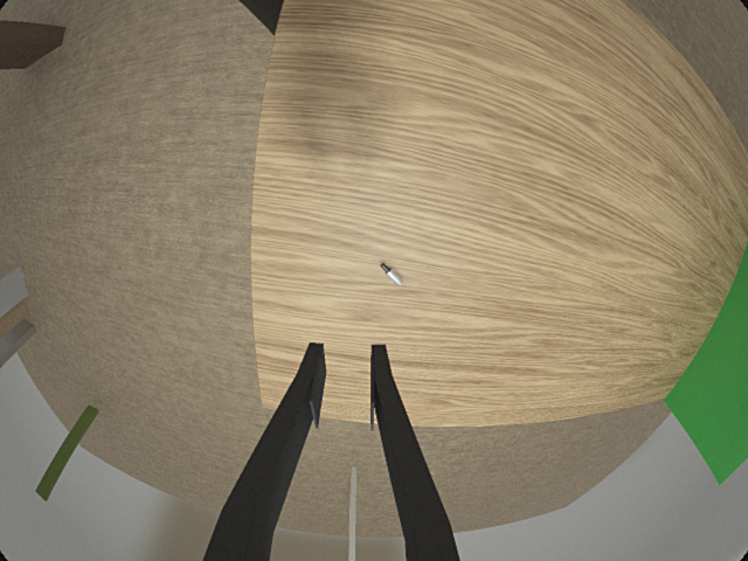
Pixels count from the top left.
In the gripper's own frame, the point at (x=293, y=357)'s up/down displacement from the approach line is 176 mm down.
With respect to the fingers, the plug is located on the right.
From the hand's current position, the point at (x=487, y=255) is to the right.
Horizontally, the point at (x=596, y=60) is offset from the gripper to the right.
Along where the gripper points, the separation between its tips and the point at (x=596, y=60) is 195 mm.
